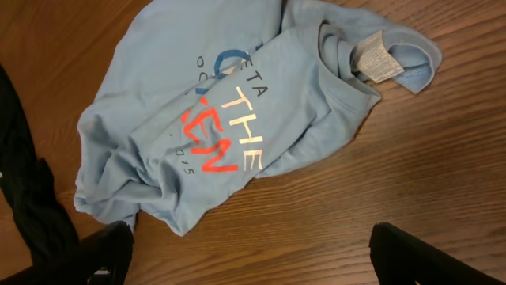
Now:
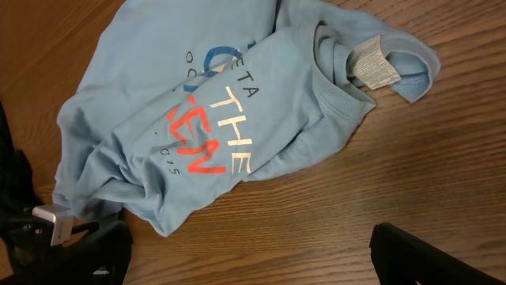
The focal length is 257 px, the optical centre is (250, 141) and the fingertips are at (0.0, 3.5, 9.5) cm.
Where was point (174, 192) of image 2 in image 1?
[189, 192]
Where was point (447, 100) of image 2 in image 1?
[451, 90]
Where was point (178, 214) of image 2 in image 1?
[193, 213]
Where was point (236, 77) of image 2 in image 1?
[245, 78]
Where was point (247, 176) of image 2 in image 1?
[259, 172]
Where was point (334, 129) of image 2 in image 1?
[342, 122]
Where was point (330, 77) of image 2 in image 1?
[335, 73]
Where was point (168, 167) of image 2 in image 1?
[182, 167]
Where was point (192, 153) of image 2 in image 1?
[205, 153]
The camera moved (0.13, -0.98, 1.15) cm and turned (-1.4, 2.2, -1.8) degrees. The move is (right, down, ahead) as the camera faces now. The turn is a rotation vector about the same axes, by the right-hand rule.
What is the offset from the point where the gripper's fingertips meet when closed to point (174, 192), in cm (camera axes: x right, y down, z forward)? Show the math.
Same point in image 1: (189, 192)
Lens distortion: small
Without the rotation = (189, 192) rotated by (1.4, -2.2, 1.8) degrees = (177, 184)
Parallax in y = 184 - 192 = -8 px, too small to triangulate
Depth ~ 33.3 cm
Right of the camera = (x - centre x) * depth / focal length = (174 - 250) * 33.3 / 257 = -9.8 cm
Down from the camera = (y - centre y) * depth / focal length = (192 - 141) * 33.3 / 257 = 6.6 cm
From the fingertips = (right, down, depth) - fingertips = (-9.8, 6.6, 33.3) - (0.0, 3.5, 9.5) = (-9.8, 3.1, 23.8) cm
Between the fingers? no
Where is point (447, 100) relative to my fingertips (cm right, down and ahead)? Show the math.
Same point in image 1: (451, 90)
Lens distortion: small
Without the rotation = (451, 90) rotated by (1.4, -2.2, 1.8) degrees = (438, 91)
Parallax in x = 438 - 447 = -9 px, too small to triangulate
Depth ~ 20.2 cm
Right of the camera ~ 15.7 cm
Down from the camera ~ -3.2 cm
From the fingertips = (right, down, depth) - fingertips = (15.7, -3.2, 20.2) - (0.0, 3.5, 9.5) = (15.7, -6.7, 10.7) cm
Between the fingers? no
